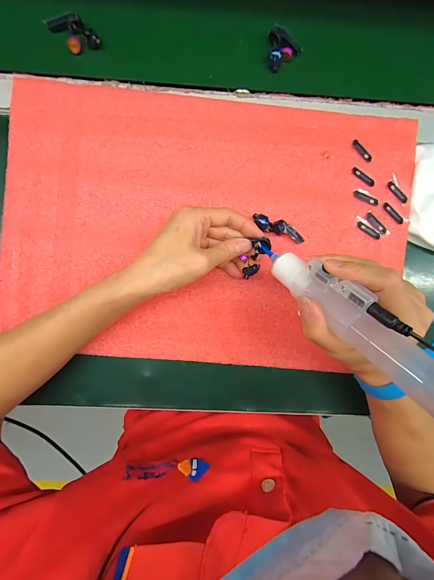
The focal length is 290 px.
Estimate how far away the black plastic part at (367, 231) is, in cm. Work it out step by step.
Edge pixels: (357, 222), (379, 238)
Actual size ≈ 2.8 cm
Apparent size = √((379 − 357)² + (238 − 222)²) = 27 px
Distance from the camera = focal length × actual size ÷ apparent size = 290 × 2.8 ÷ 27 = 30.1 cm
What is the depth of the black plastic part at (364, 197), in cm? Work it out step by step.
Edge pixels: (353, 192), (378, 204)
Actual size ≈ 2.8 cm
Apparent size = √((378 − 353)² + (204 − 192)²) = 28 px
Distance from the camera = focal length × actual size ÷ apparent size = 290 × 2.8 ÷ 28 = 29.0 cm
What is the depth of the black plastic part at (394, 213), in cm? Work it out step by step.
Edge pixels: (383, 203), (402, 223)
Actual size ≈ 2.8 cm
Apparent size = √((402 − 383)² + (223 − 203)²) = 28 px
Distance from the camera = focal length × actual size ÷ apparent size = 290 × 2.8 ÷ 28 = 29.0 cm
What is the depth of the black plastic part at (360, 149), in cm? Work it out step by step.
Edge pixels: (352, 141), (370, 161)
Actual size ≈ 2.8 cm
Apparent size = √((370 − 352)² + (161 − 141)²) = 27 px
Distance from the camera = focal length × actual size ÷ apparent size = 290 × 2.8 ÷ 27 = 30.1 cm
